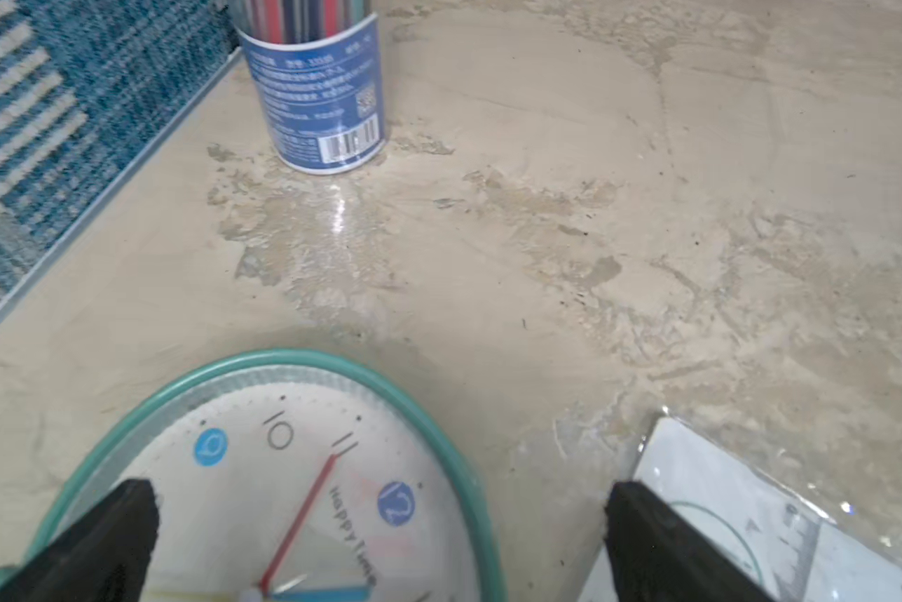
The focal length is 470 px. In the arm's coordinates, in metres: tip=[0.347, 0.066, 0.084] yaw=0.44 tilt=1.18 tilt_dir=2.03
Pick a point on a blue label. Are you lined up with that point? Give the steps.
Blue label: at (316, 104)
Spot straight below the gripper: (403, 550)
Gap right in the image ≈ -0.039 m
Gap up in the image ≈ 0.168 m
Image right, in the arm's axes = (cos(yaw), sin(yaw)) = (cos(0.44), sin(0.44)) = (0.905, 0.426)
Image up, in the arm's axes = (-sin(yaw), cos(yaw)) = (-0.426, 0.905)
Move = gap right × image right + gap up × image up = -0.039 × (0.905, 0.426) + 0.168 × (-0.426, 0.905) = (-0.107, 0.135) m
Goal = tip + move = (0.347, 0.066) + (-0.107, 0.135) = (0.240, 0.201) m
Length of the move = √((-0.107)² + 0.135²) = 0.172 m
Lined up (within 0.02 m)? 0.172 ≥ 0.02, so no
